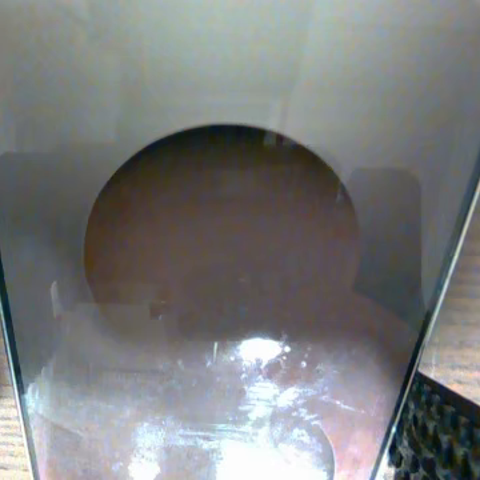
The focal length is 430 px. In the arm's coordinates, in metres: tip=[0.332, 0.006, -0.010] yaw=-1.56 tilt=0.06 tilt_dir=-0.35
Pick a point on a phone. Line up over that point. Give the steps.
Phone: pixel (232, 147)
Going straight down, the gripper lands at: (183, 393)
Gap right in the picture ≈ 0.009 m
Gap up in the picture ≈ 0.055 m
Picture right, in the arm's axes = (cos(yaw), sin(yaw)) = (cos(-1.56), sin(-1.56)) = (0.011, -1.000)
Picture up, in the arm's axes = (-sin(yaw), cos(yaw)) = (1.000, 0.011)
Move = gap right · picture right + gap up · picture up = 0.009 · (0.011, -1.000) + 0.055 · (1.000, 0.011) = (0.055, -0.008) m
Target = tip + move = (0.332, 0.006) + (0.055, -0.008) = (0.387, -0.002) m
Length of the move = √(0.055² + (-0.008)²) = 0.056 m
Already lined up (within 0.02 m)? 0.056 ≥ 0.02, so no
